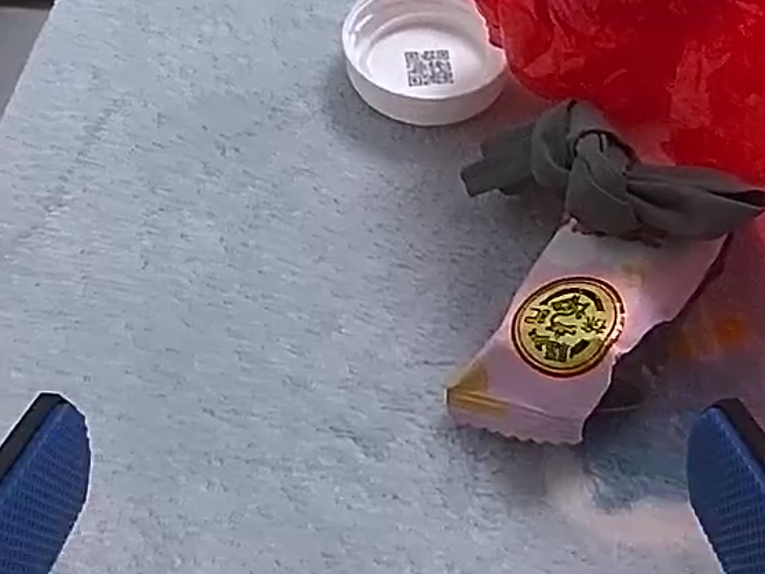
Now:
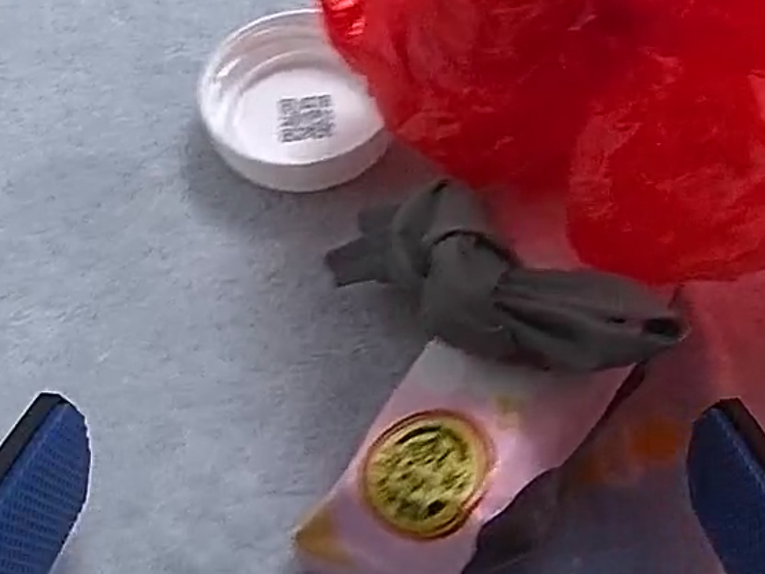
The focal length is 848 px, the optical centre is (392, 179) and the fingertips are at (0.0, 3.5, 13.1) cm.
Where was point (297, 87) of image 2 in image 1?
[418, 43]
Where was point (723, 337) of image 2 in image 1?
out of view
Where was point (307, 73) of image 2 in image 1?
[425, 32]
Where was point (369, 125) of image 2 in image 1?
[485, 74]
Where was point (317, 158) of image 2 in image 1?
[445, 97]
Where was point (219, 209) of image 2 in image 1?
[358, 139]
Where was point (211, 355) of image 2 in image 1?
[361, 255]
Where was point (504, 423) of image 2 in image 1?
[630, 283]
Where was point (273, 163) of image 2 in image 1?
[408, 98]
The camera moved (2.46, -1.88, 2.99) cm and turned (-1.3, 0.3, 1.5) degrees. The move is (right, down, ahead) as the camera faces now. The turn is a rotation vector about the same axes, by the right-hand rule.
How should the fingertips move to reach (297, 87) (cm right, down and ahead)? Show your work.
Match in image 1: (418, 43)
Lens distortion: small
Corrected for the turn = (418, 43) rotated by (1.3, -0.3, -1.5) degrees = (410, 23)
Disparity in x = 410 - 297 = 113 px
Pixels from centre = 410 - 392 = 18 px
Depth = (focal length · move right - pixels from centre · move ahead) / disparity = (848 · 2.46 - 18 · 2.99) / 113 = (2086.08 - 53.82) / 113 = 2032.26 / 113 = 18.0 cm
Right of the camera = (x - centre x) · depth / focal length = (297 - 392) · 18.0 / 848 = -2.0 cm
Down from the camera = (y - centre y) · depth / focal length = (87 - 179) · 18.0 / 848 = -2.0 cm
From the fingertips = (right, down, depth) - fingertips = (-2.0, -2.0, 18.0) - (0.0, 3.5, 13.1) = (-2.0, -5.5, 4.9) cm
Would closing now pinch that exact spot? no
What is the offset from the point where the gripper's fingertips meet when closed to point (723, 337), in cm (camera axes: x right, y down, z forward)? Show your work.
Match in image 1: out of view, so can't triangulate
Estimated depth ≈ 14.0 cm
Right of the camera ≈ 5.8 cm
Down from the camera ≈ 2.8 cm
From the fingertips = (right, down, depth) - fingertips = (5.8, 2.8, 14.0) - (0.0, 3.5, 13.1) = (5.8, -0.7, 0.9) cm
Would closing now pinch that exact spot? no
